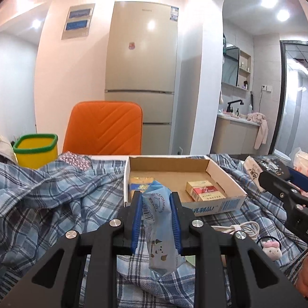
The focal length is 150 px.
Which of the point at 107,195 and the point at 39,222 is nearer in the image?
the point at 39,222

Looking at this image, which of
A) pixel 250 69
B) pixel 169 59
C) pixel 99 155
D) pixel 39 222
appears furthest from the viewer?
pixel 250 69

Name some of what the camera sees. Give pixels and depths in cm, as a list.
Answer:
- light blue tissue pack (158, 227): 10.0 cm
- blue plaid cloth (36, 201): 15.8 cm
- cardboard box (216, 206): 24.2 cm
- red cigarette pack (204, 191): 28.7 cm
- gold-blue pack (140, 185): 29.5 cm

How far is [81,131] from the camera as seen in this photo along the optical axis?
0.56 meters

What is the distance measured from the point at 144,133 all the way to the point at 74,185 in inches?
35.19

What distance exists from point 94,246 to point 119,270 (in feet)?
0.45

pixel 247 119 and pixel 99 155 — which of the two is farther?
pixel 247 119

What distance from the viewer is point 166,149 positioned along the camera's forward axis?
4.029 ft

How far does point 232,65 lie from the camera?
4.920ft

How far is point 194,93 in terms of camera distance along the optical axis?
1.25m

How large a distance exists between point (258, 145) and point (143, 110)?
4.940 ft

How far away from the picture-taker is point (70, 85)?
1249 millimetres

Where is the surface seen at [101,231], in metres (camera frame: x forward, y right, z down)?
(0.063, -0.027, 0.040)

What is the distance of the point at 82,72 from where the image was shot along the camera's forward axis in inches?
48.39

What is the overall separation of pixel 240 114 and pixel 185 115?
3.305 ft

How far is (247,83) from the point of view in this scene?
1636 millimetres

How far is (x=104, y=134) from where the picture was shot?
1.795 feet

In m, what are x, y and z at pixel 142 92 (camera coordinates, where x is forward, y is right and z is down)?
(0.999, -0.084, -0.452)
